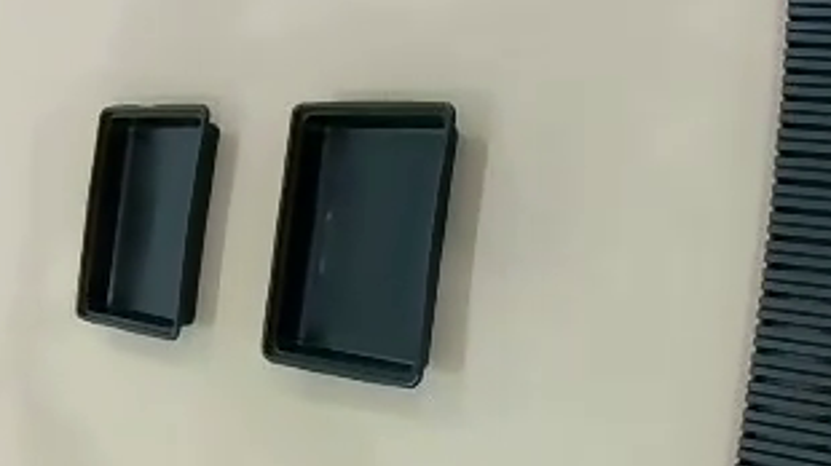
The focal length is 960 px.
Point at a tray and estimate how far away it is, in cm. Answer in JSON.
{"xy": [352, 303], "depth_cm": 68.6}
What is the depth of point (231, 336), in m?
0.752
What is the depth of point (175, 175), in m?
0.784
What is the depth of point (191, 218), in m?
0.743
